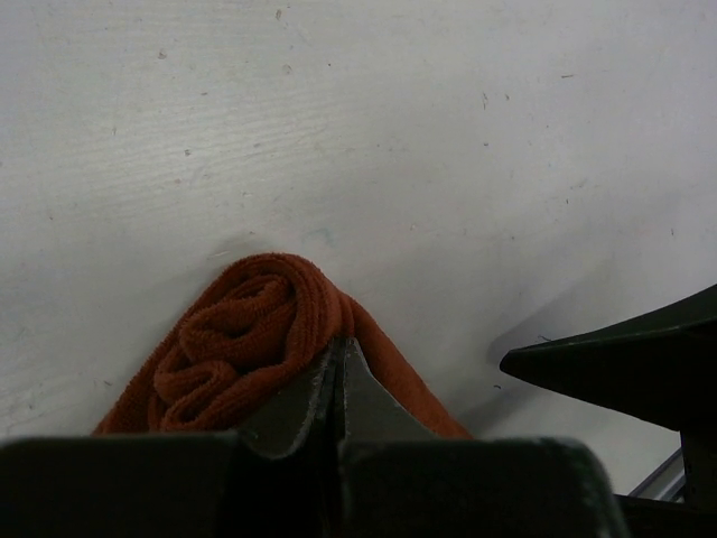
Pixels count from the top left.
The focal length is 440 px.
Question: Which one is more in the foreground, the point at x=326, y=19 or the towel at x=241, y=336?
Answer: towel at x=241, y=336

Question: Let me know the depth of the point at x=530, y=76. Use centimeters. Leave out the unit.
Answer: 21.8

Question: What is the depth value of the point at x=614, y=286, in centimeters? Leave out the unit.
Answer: 26.6

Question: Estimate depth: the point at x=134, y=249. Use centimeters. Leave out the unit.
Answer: 13.8

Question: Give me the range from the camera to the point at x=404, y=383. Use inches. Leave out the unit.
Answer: 5.9

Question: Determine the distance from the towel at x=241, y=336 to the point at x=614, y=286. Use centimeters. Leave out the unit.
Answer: 23.6

